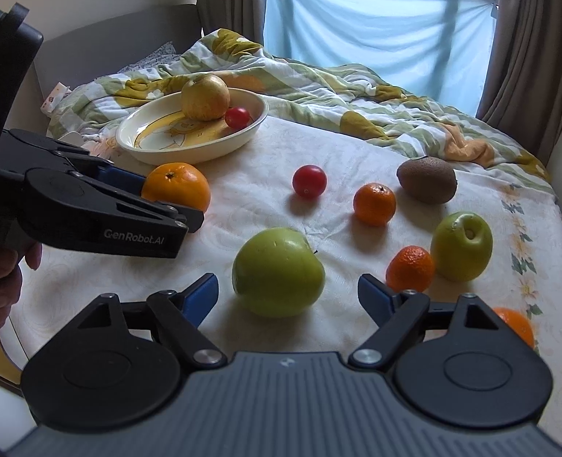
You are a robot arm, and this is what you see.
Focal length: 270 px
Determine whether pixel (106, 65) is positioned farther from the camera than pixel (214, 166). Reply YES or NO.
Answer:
YES
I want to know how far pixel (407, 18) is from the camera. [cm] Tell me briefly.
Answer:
The picture puts pixel (407, 18) at a depth of 95.8 centimeters.
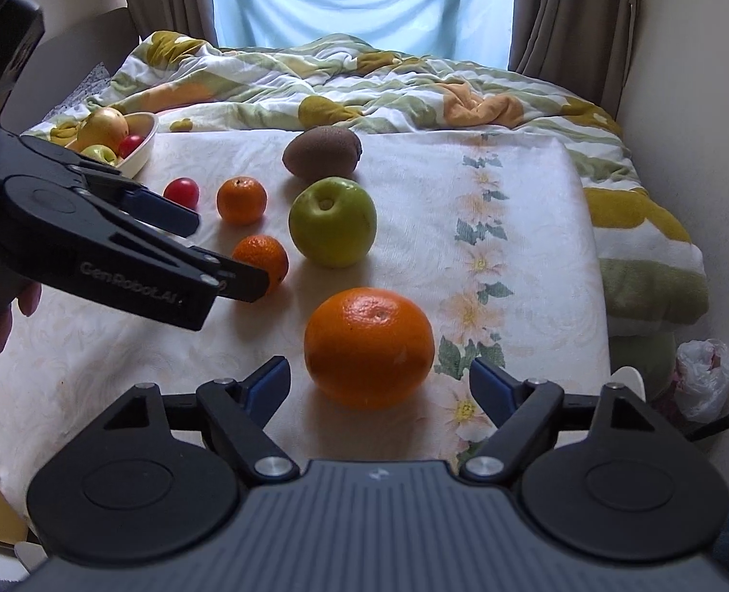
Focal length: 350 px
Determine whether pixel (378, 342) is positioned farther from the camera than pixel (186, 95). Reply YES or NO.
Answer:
NO
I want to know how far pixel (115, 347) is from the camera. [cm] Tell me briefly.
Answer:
The picture puts pixel (115, 347) at a depth of 18.6 centimeters.
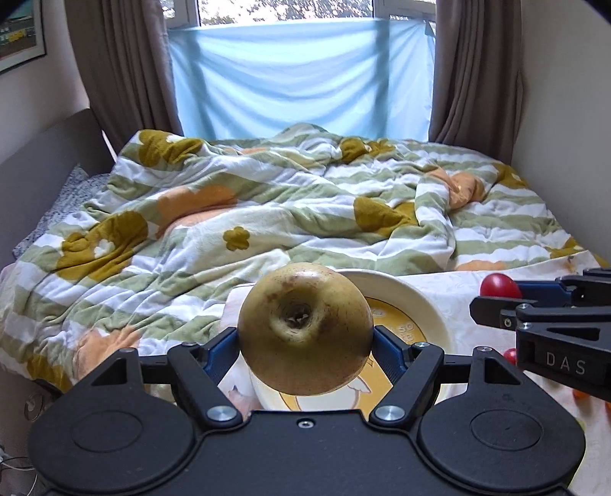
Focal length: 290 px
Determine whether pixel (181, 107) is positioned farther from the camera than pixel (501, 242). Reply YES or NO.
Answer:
YES
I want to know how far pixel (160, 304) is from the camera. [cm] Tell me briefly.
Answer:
The picture puts pixel (160, 304) at a depth of 57.9 centimeters.
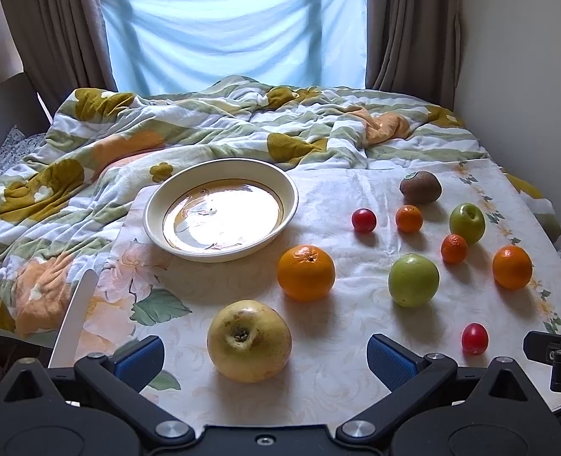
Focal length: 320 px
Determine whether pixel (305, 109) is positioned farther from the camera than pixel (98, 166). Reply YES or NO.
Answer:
YES
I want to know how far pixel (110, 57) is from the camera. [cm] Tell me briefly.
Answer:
The picture puts pixel (110, 57) at a depth of 129.0 centimeters.
